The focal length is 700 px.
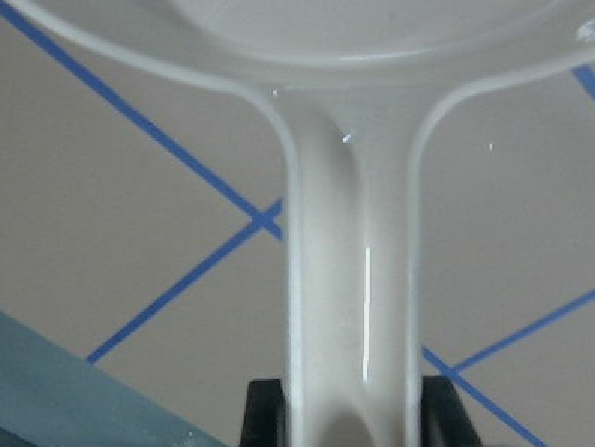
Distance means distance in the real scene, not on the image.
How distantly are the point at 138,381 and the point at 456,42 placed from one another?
535mm

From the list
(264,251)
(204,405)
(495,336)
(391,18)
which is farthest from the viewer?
(204,405)

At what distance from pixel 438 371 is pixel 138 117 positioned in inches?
13.75

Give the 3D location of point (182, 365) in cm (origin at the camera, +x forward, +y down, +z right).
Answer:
(64.3, 13.0, -10.6)

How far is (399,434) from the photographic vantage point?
146 millimetres

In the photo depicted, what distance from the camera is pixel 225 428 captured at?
698 mm

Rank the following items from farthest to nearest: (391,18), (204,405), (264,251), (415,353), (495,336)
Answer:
(204,405) → (495,336) → (264,251) → (391,18) → (415,353)

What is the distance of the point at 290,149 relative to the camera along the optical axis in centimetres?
15.4

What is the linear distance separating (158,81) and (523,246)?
300mm

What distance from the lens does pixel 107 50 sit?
0.162 metres

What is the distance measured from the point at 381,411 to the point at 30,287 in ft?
1.648

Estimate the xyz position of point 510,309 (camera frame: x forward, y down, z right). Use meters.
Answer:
(0.586, 0.072, 0.179)

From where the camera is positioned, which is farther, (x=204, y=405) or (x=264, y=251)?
(x=204, y=405)

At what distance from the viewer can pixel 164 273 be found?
574 millimetres

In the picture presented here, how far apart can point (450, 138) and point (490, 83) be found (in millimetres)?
336

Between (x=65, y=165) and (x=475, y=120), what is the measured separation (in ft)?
0.962

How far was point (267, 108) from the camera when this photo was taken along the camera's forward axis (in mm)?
154

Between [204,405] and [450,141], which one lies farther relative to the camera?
[204,405]

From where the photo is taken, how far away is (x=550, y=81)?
0.458 metres

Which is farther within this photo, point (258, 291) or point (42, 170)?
point (258, 291)

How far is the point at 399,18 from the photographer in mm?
203

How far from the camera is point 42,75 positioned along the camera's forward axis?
1.533ft

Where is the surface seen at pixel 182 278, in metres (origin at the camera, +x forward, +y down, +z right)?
(0.576, 0.045, -0.095)
